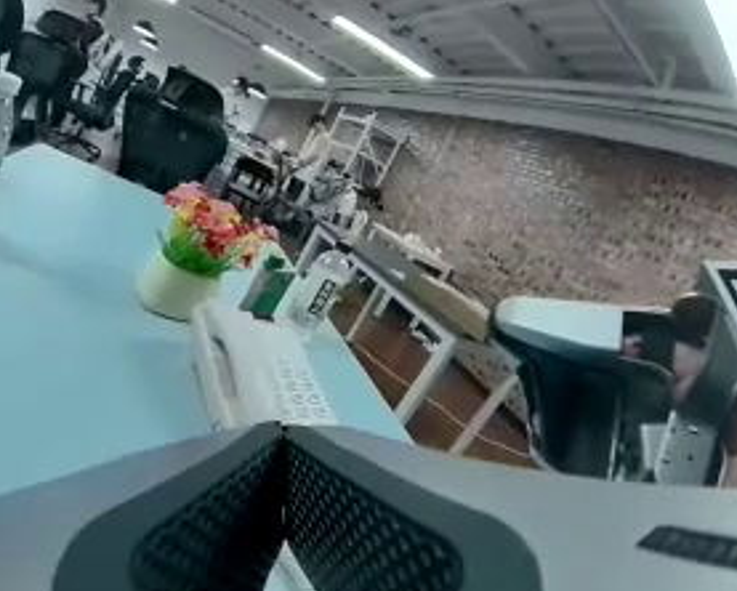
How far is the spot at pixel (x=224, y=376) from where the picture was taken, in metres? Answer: It's 0.425 m away.
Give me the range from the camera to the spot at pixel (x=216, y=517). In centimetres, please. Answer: About 8.0 cm from the camera.
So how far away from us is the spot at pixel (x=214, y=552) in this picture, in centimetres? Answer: Approximately 7.9 cm.
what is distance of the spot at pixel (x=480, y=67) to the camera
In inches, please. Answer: It's about 161.4 in away.
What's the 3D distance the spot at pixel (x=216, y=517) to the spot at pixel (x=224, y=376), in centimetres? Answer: About 36.9 cm apart.
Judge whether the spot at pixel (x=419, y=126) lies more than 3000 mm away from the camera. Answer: Yes
